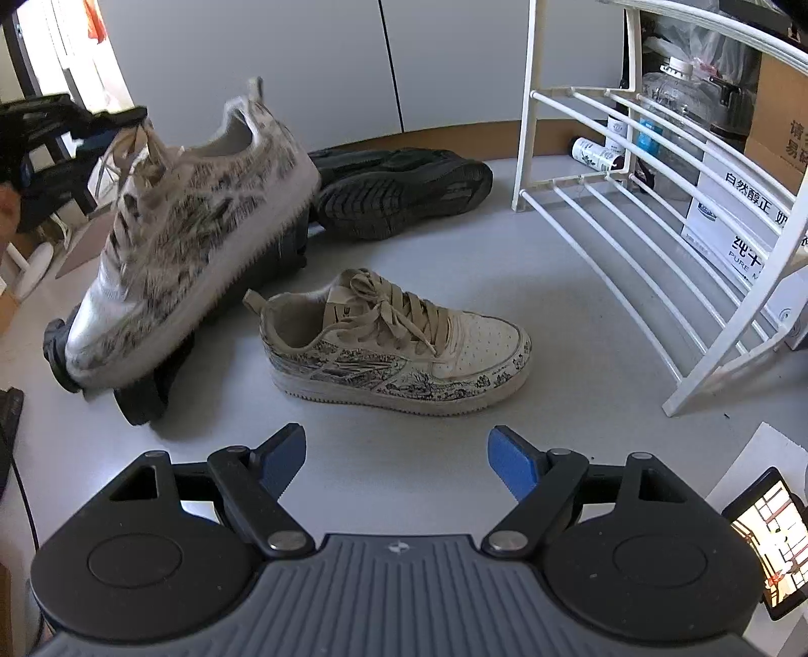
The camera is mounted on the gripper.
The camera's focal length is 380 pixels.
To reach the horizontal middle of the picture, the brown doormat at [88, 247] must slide right.
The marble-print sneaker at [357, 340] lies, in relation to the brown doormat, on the right side of it in the image.
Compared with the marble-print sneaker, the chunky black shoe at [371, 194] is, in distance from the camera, farther.
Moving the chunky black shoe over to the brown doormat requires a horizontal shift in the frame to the left.
